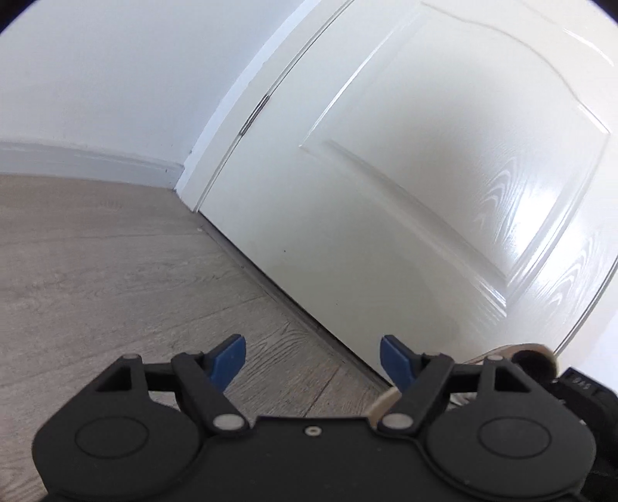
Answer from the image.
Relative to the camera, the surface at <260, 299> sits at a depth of 543 millimetres.
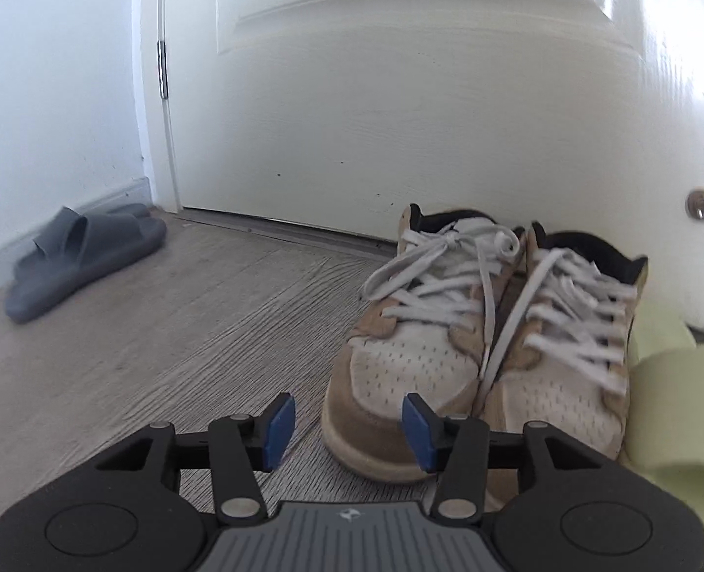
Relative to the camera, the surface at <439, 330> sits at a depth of 207 millimetres.
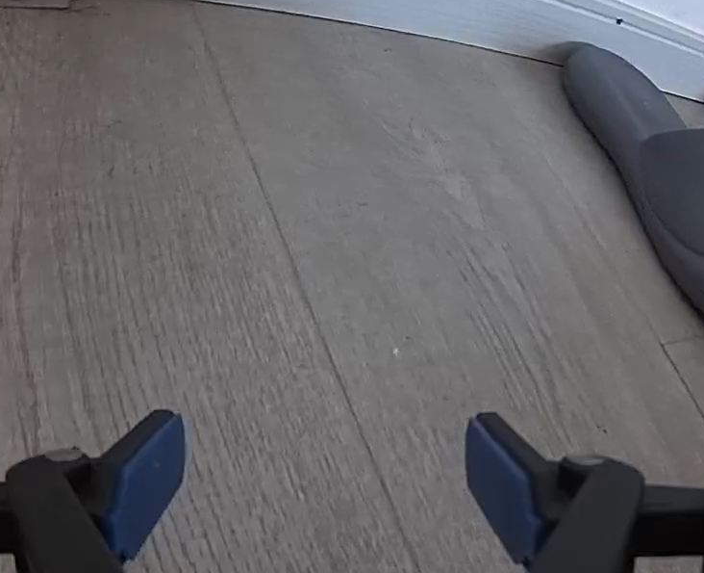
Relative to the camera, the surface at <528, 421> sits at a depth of 287 millimetres.
